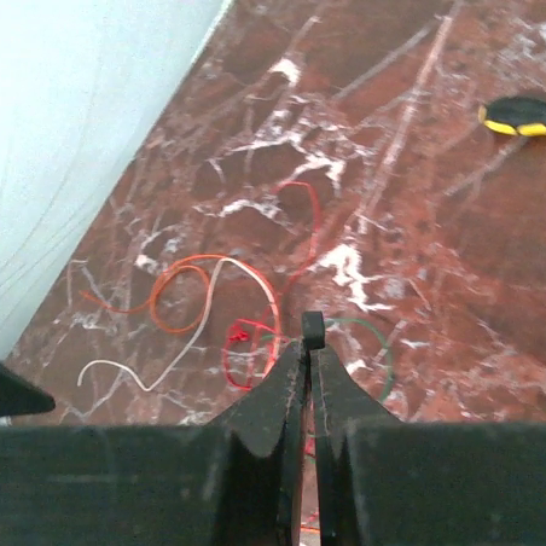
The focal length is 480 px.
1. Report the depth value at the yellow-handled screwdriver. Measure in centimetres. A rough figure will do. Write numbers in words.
thirty-three centimetres
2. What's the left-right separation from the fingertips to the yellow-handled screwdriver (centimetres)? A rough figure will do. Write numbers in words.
right by fourteen centimetres
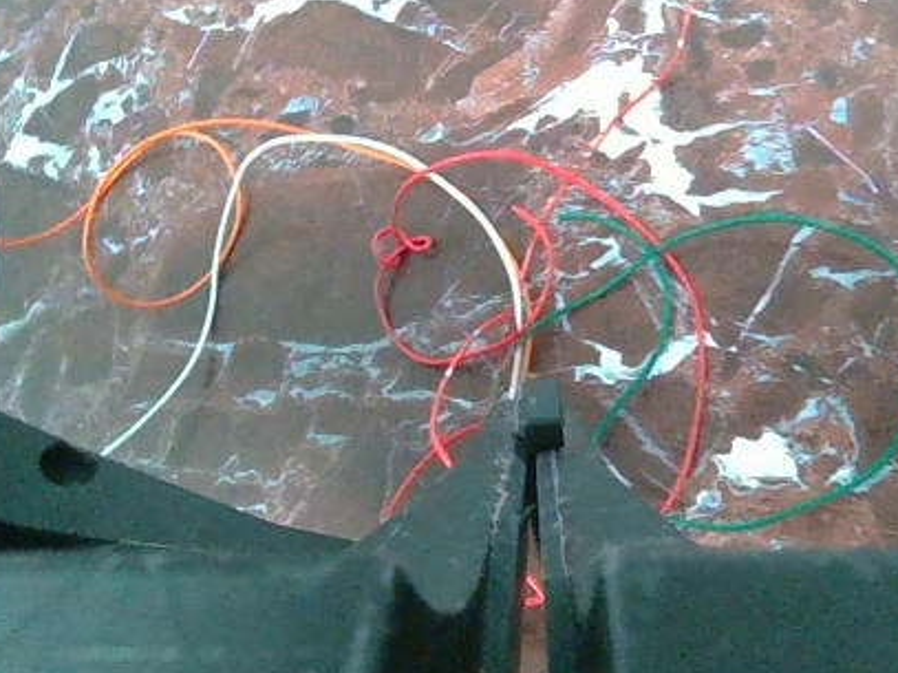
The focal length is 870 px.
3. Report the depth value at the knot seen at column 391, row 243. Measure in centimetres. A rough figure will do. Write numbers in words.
thirty centimetres
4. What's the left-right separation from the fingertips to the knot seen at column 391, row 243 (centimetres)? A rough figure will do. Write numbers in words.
left by five centimetres
